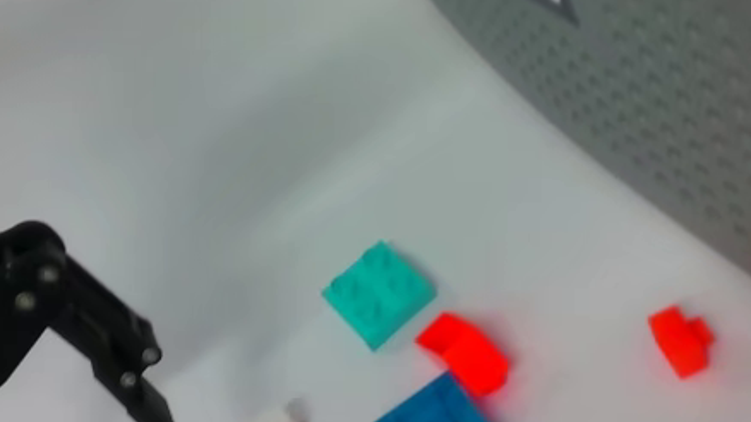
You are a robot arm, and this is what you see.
bright red block pixel	<463, 352>
the teal block camera range (inches)	15.1
